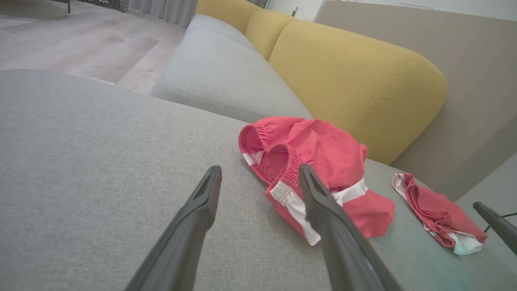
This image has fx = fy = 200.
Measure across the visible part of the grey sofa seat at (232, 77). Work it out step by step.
Actual span ≈ 49.4 cm
Edges: (169, 60), (294, 94)
Span in pixels = √((294 - 169)² + (94 - 60)²) = 130 px
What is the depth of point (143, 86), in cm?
112.4
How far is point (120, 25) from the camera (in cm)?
187.1
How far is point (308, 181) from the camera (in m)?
0.091
